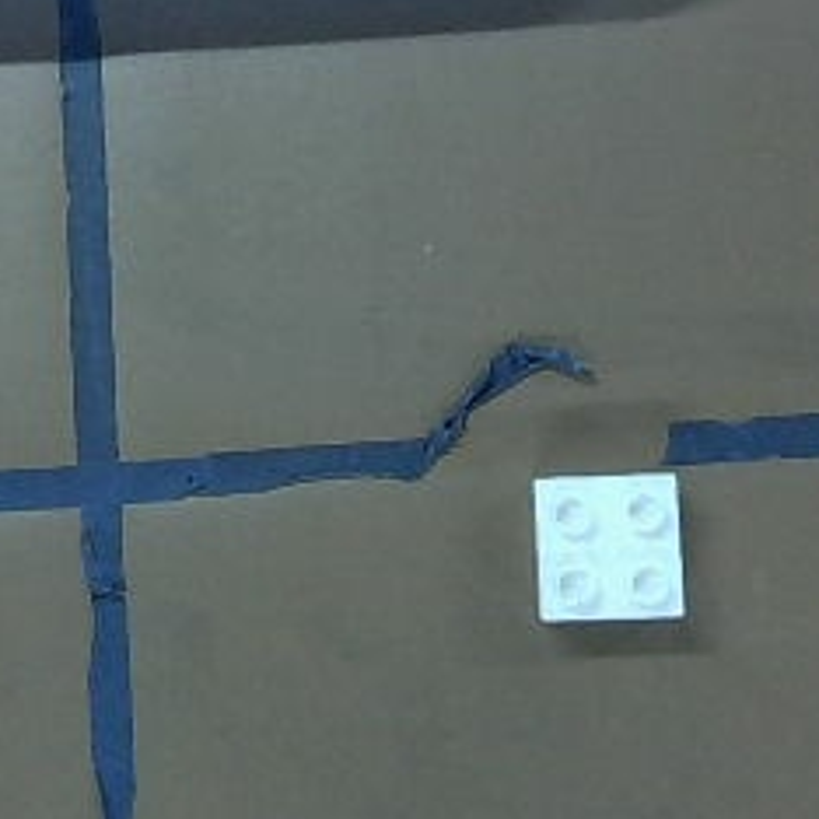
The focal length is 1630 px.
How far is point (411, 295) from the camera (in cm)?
38.8
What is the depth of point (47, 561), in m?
0.39
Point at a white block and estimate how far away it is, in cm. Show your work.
Position in the image: (607, 533)
Edge pixels: (605, 479), (611, 622)
Size in the image = sqrt((611 - 605)^2 + (622 - 479)^2) = 143 px
Actual size: about 3.1 cm
Distance from the camera = focal length * actual size / size in the image = 1630 * 3.1 / 143 = 35.3 cm
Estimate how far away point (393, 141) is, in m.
0.39
